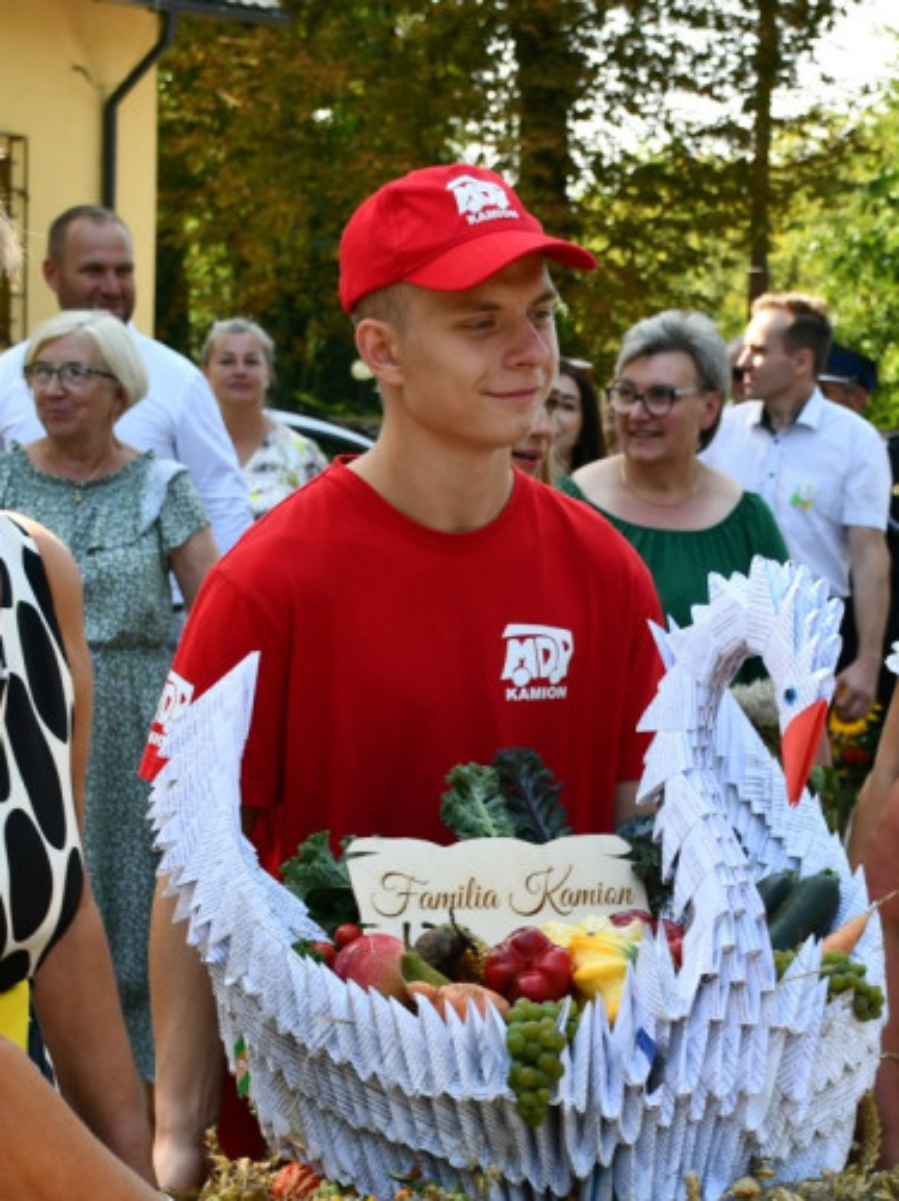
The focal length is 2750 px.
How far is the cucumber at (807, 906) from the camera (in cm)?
305.9
